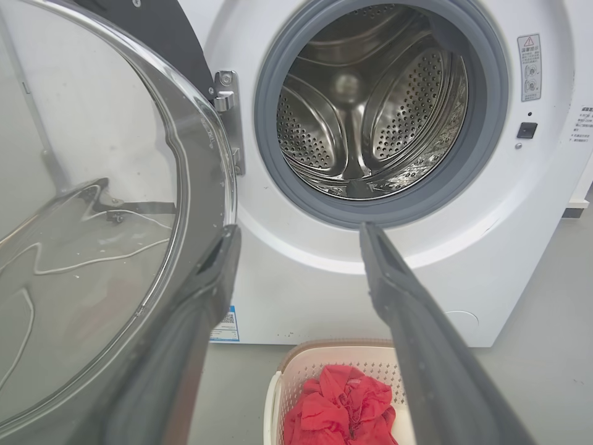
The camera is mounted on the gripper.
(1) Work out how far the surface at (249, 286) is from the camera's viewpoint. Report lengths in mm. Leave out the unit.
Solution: 555
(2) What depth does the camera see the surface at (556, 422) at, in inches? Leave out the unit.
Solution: 21
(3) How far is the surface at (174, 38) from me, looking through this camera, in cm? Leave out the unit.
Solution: 28
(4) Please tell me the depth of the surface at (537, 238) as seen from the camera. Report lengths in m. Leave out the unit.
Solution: 0.47
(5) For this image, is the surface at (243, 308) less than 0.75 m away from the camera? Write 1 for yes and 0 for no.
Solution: 1
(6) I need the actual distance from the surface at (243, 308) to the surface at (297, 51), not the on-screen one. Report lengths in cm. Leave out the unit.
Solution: 45
